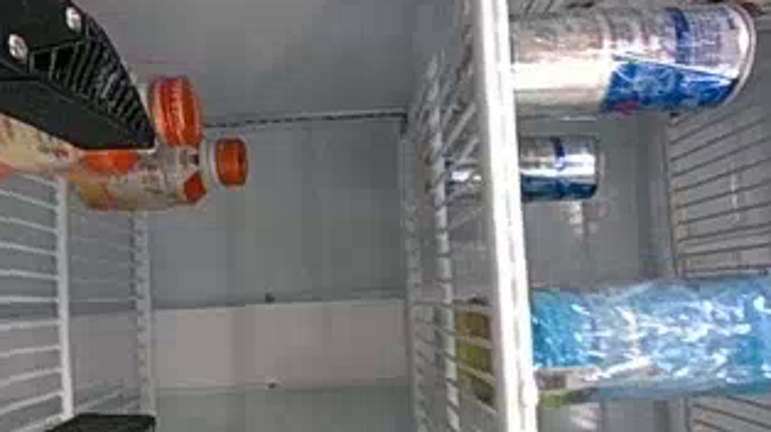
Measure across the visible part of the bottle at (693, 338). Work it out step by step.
Real span ≈ 5.9 cm
Edge pixels: (690, 281), (697, 394)
Span in pixels = sqrt((697 - 690)^2 + (394 - 281)^2) = 113 px
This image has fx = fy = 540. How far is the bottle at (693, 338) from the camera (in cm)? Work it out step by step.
Distance from the camera = focal length * real span / span in pixels = 540 * 5.9 / 113 = 28.2 cm
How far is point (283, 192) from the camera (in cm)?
56.8
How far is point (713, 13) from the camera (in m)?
0.26
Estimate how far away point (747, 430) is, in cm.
49.1
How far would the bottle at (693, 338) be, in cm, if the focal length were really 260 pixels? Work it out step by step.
Distance from the camera = focal length * real span / span in pixels = 260 * 5.9 / 113 = 13.6 cm
